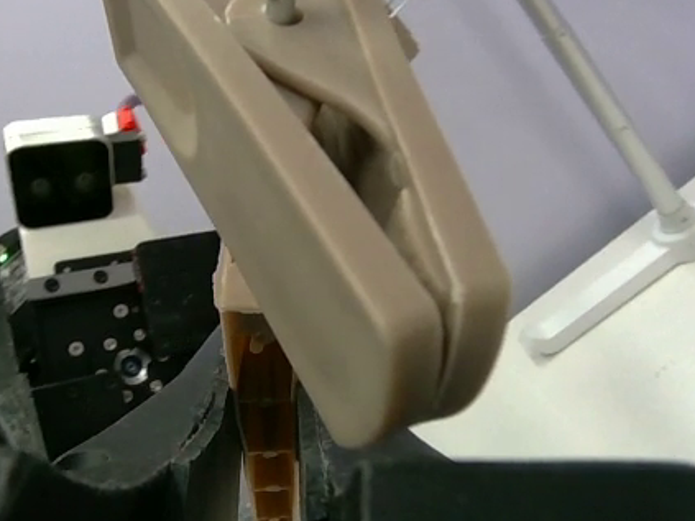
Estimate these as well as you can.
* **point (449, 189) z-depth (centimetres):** 6.6
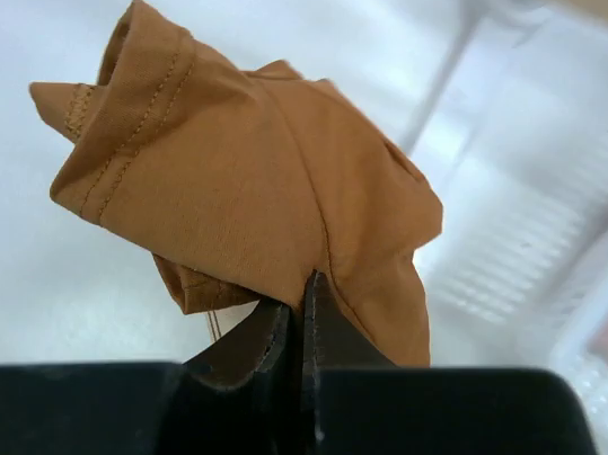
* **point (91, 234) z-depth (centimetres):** 27.8
